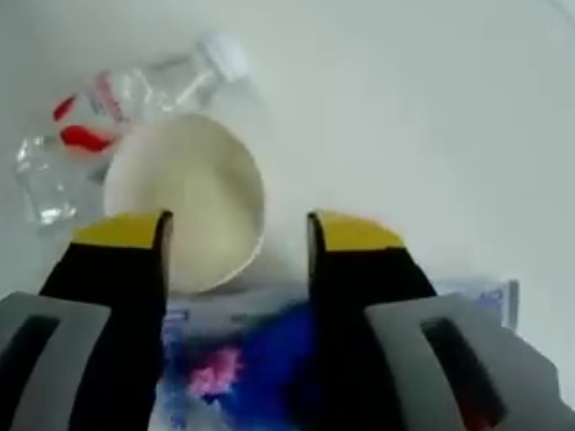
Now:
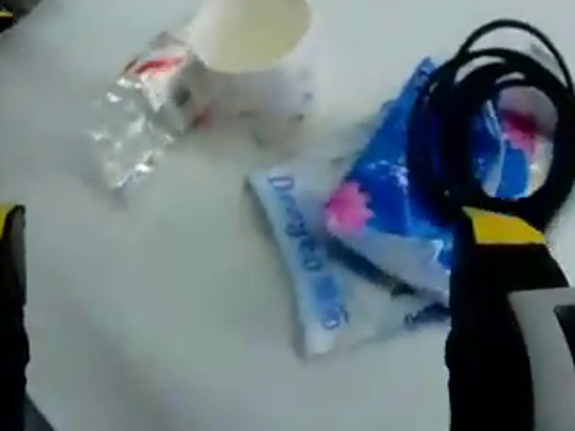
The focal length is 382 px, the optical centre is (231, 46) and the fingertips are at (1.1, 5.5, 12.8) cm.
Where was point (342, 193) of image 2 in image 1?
[223, 352]
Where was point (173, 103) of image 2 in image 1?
[95, 181]
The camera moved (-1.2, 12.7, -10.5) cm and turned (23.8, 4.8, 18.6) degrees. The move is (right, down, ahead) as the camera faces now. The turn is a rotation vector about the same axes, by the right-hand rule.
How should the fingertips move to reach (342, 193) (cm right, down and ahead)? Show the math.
Match in image 1: (223, 352)
Lens distortion: too large to triangulate
Estimated depth ≈ 18.0 cm
Right of the camera ≈ 5.7 cm
Down from the camera ≈ 7.5 cm
From the fingertips = (right, down, depth) - fingertips = (5.7, 7.5, 18.0) - (1.1, 5.5, 12.8) = (4.6, 2.0, 5.2) cm
Is that point where the fingertips would close? no
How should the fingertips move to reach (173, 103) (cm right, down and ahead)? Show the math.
Match in image 1: (95, 181)
Lens distortion: large, but it has little effect on this depth
With the camera's turn undone = (95, 181) rotated by (-23.8, -4.8, -18.6) degrees = (107, 477)
Parallax in y = 477 - 103 = 374 px
Pixels from centre = 477 - 46 = 431 px
Depth = (focal length * move down - pixels from centre * move ahead) / parallax = (382 * 12.7 - 431 * (-10.5)) / 374 = (4851.4 - (-4525.5)) / 374 = 9376.9 / 374 = 25.1 cm
Right of the camera = (x - centre x) * depth / focal length = (173 - 231) * 25.1 / 382 = -3.8 cm
Down from the camera = (y - centre y) * depth / focal length = (103 - 46) * 25.1 / 382 = 3.7 cm
From the fingertips = (right, down, depth) - fingertips = (-3.8, 3.7, 25.1) - (1.1, 5.5, 12.8) = (-4.9, -1.8, 12.3) cm
Is that point where the fingertips would close? no
